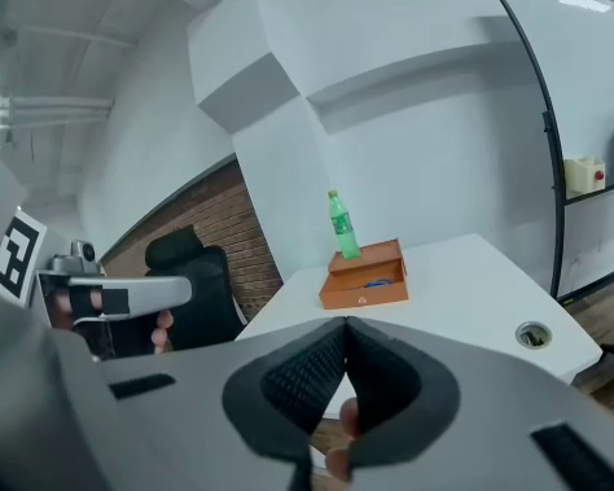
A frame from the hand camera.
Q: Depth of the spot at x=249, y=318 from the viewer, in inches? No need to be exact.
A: 64 in
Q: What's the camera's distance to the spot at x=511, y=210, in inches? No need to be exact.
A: 24 in
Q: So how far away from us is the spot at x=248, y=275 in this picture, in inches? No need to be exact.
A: 56 in
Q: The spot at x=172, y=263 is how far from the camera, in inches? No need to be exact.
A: 38 in
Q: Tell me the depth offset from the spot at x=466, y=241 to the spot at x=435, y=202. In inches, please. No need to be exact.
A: 8 in
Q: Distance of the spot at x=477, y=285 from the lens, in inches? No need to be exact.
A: 14 in
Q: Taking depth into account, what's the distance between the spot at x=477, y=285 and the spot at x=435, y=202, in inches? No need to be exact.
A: 21 in
